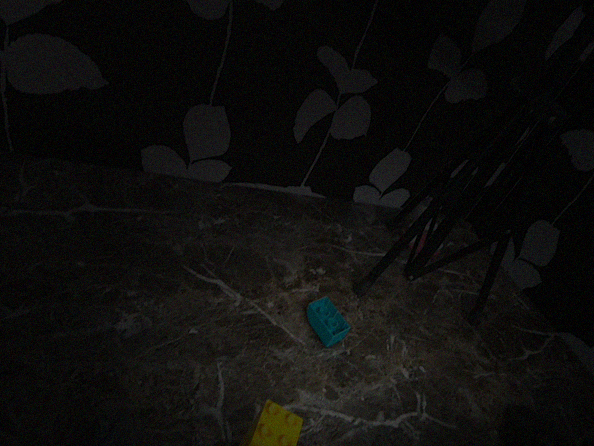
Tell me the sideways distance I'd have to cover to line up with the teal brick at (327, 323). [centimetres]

1.9 to the right

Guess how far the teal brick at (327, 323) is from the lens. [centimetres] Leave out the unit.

45.9

